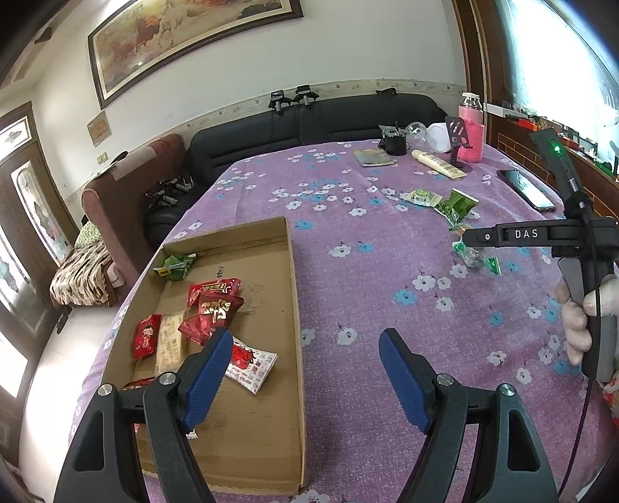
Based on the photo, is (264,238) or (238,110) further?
(238,110)

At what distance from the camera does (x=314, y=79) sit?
4.219 ft

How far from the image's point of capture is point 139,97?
124.5 cm

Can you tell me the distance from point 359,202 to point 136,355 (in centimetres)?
38.7

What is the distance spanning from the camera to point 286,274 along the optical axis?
0.920ft

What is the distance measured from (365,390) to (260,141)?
1559 mm

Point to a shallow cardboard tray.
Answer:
[293,310]

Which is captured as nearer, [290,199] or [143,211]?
[290,199]

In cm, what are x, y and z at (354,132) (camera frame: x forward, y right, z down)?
(130.0, 30.5, -84.2)

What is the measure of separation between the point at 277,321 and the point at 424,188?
355mm

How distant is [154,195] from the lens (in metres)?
1.149

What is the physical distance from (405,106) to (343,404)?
169.2cm

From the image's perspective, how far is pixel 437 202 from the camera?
327 mm

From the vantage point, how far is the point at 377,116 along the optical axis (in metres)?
1.252

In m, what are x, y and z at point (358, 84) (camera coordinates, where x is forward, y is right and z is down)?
(1.288, 0.371, -1.289)

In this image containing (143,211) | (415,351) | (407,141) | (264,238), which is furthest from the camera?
(143,211)

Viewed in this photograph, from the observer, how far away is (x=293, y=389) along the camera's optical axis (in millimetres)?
176

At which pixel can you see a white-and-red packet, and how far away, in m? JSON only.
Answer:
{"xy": [252, 364], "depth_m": 0.182}

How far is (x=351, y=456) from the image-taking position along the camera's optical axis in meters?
0.128
